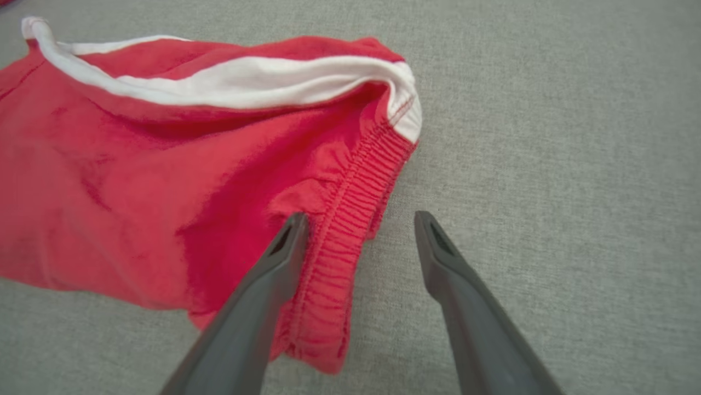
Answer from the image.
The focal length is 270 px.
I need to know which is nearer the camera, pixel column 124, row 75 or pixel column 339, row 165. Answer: pixel column 339, row 165
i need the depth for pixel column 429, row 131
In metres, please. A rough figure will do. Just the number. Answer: 0.15
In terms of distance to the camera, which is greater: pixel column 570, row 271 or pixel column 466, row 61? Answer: pixel column 466, row 61
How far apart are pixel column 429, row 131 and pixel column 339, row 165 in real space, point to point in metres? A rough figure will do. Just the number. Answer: 0.07
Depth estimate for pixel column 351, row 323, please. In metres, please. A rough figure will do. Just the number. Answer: 0.12
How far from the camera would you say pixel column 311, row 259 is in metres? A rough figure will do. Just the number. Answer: 0.10
